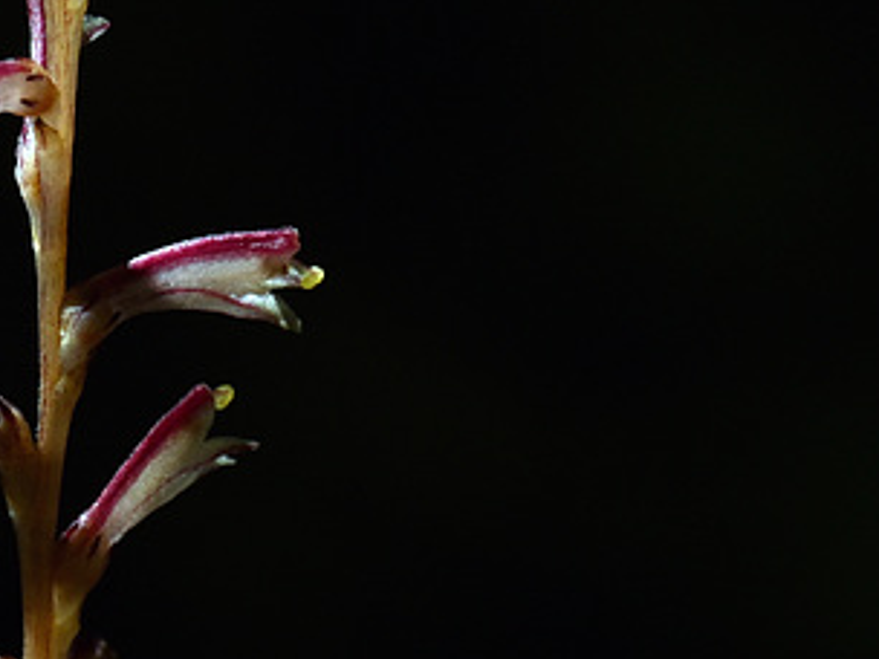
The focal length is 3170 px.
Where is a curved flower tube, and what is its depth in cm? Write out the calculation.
Location: (195, 284)
Edges: (67, 310), (313, 264)
Size in the image = sqrt((313 - 67)**2 + (310 - 264)**2) = 250 px
Actual size ~ 1.1 cm
Depth = focal length * actual size / size in the image = 3170 * 1.1 / 250 = 13.9 cm
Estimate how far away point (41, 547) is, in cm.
12.9
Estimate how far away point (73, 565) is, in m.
0.130
